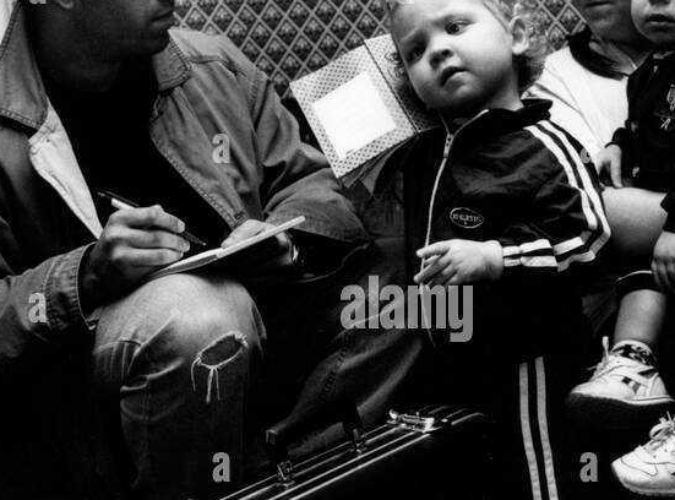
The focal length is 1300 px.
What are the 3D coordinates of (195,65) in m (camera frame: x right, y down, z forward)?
(-0.25, -0.32, 2.37)

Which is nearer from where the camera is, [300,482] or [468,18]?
[300,482]

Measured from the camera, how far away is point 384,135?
2.13 metres

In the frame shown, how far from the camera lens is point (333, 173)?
2.26 meters

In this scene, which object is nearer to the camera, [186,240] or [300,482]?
[300,482]

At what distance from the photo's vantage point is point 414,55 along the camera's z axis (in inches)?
82.4

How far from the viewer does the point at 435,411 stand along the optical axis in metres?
1.82

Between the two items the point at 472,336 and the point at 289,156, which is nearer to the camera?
the point at 472,336

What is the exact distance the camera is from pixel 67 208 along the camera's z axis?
2.16m

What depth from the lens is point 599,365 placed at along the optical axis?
2.04m

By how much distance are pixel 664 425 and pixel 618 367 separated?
0.12 metres

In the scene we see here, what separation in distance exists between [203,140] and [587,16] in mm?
719

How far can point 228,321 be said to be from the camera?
76.2 inches

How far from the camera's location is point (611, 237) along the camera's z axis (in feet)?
6.94

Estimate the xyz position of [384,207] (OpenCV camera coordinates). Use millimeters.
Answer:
(82, -73, 2288)

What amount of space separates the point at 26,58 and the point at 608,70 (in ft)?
3.41

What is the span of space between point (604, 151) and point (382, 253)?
42 centimetres

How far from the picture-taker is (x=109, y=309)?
197 cm

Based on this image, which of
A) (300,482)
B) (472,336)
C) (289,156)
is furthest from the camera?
(289,156)

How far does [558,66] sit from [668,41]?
42 centimetres

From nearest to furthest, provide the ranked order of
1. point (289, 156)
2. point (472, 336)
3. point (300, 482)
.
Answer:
point (300, 482) → point (472, 336) → point (289, 156)

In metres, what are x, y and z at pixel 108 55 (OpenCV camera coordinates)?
(-0.39, -0.33, 2.27)

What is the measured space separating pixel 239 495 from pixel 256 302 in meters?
0.62
